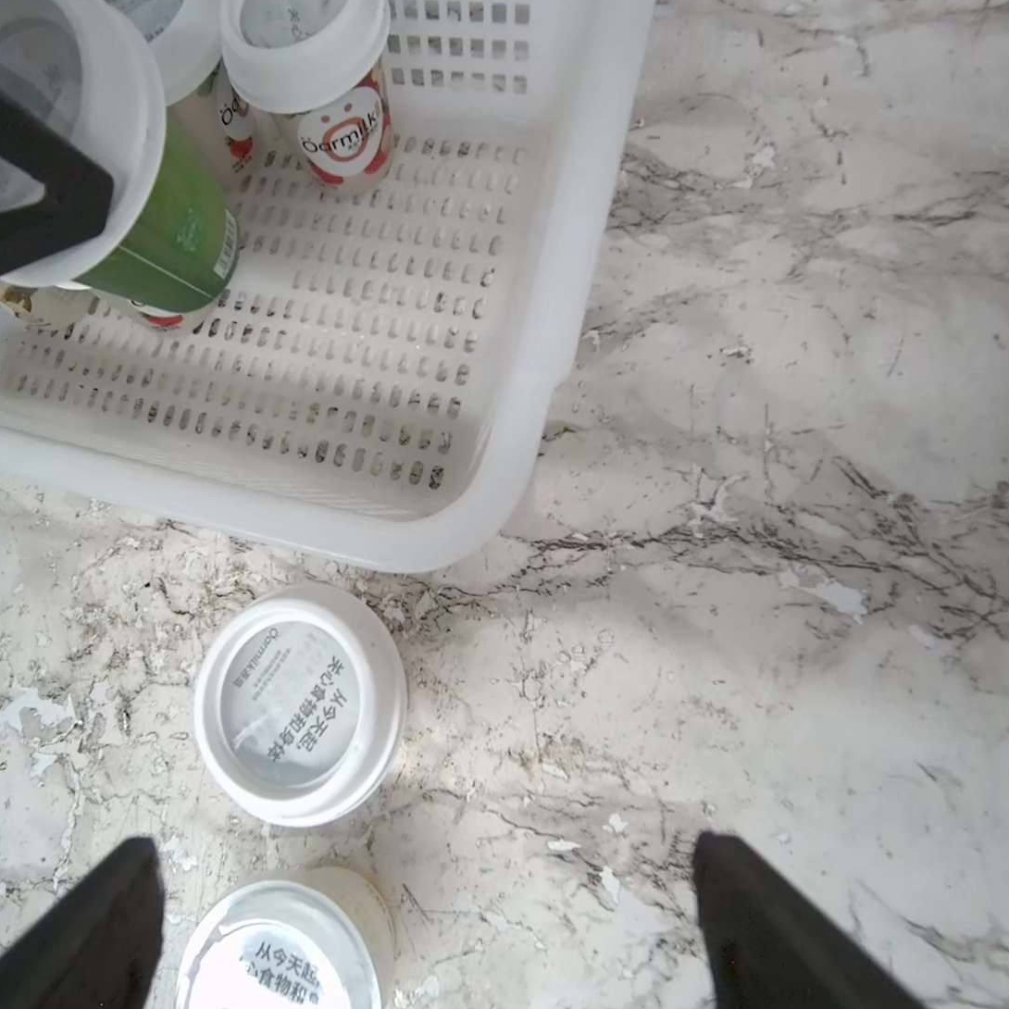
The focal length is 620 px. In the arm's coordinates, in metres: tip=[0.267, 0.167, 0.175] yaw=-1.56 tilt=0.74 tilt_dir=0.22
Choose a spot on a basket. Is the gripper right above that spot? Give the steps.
Basket: at (337, 423)
Going straight down, the gripper lands at: (492, 770)
Error right in the image ≈ -0.069 m
Error up in the image ≈ 0.146 m
Image right, in the arm's axes = (cos(yaw), sin(yaw)) = (cos(-1.56), sin(-1.56)) = (0.011, -1.000)
Image up, in the arm's axes = (-sin(yaw), cos(yaw)) = (1.000, 0.011)
Move = error right × image right + error up × image up = -0.069 × (0.011, -1.000) + 0.146 × (1.000, 0.011) = (0.145, 0.071) m
Target = tip + move = (0.267, 0.167) + (0.145, 0.071) = (0.412, 0.238) m
Length of the move = √(0.145² + 0.071²) = 0.161 m
Lined up (within 0.02 m)? 0.161 ≥ 0.02, so no
